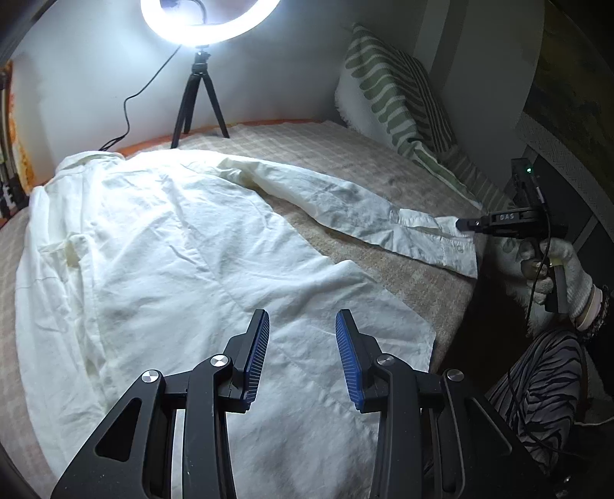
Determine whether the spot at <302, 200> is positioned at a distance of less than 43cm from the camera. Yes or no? yes
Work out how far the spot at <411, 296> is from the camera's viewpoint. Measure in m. 0.238
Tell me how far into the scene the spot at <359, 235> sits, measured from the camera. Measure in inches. 11.0
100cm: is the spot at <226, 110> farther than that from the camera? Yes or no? no
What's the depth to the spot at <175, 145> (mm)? 386
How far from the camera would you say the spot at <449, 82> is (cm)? 94.0
